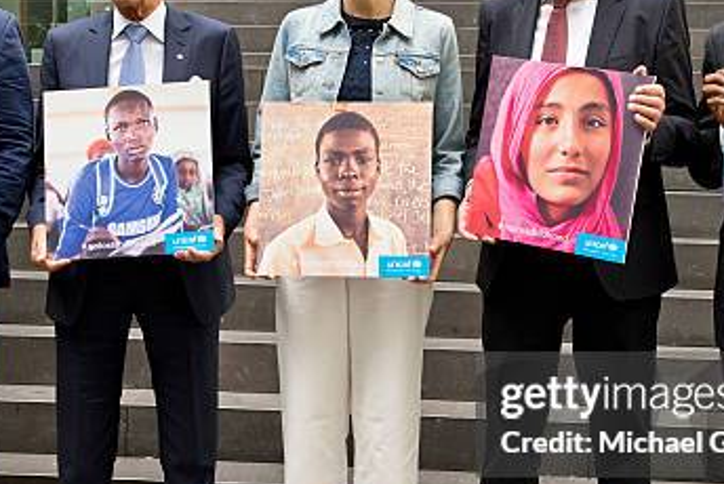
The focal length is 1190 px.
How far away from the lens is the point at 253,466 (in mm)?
4180

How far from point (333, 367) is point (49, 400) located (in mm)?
1607

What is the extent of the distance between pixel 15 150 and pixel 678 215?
9.97 feet

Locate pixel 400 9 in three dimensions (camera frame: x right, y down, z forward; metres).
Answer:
(0.10, -0.61, 3.15)

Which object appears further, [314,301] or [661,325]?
[661,325]

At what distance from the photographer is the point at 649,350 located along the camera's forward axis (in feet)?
10.2

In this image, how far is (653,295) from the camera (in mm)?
3069

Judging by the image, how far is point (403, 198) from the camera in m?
3.02

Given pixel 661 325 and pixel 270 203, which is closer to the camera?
pixel 270 203

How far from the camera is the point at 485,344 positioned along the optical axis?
128 inches

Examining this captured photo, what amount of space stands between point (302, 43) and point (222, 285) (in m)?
0.71

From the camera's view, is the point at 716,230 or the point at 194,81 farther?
the point at 716,230

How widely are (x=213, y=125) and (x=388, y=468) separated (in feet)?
3.44

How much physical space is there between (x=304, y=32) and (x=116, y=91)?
520 mm

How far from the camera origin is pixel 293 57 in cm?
319

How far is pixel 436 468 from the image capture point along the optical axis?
419 centimetres

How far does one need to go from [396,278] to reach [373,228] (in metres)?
0.18

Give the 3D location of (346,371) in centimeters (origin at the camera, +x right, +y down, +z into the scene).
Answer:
(-4, 35, 323)

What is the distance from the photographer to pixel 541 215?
2.96m

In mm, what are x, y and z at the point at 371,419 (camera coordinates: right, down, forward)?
(25, 479, 3200)

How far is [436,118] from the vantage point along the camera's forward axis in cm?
321
